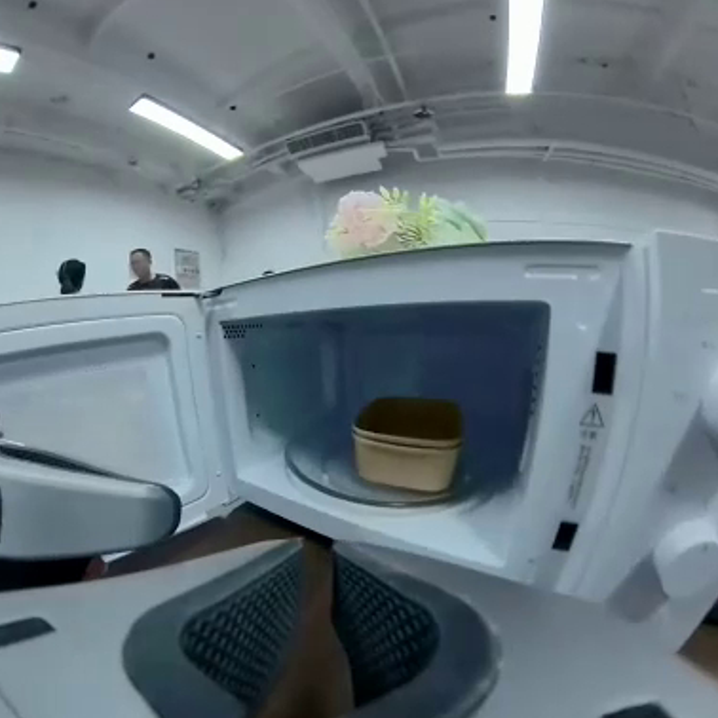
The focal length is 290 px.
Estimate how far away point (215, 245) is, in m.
3.90
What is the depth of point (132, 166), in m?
2.35
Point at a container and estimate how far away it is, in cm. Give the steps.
Pixel: (407, 439)
Endpoints: (354, 444), (460, 444)
Apparent span = 460 − 354 = 106 px
Real span ≈ 10.0 cm
Depth = focal length × real span / apparent span = 290 × 10.0 / 106 = 27.4 cm
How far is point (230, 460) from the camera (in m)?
0.32
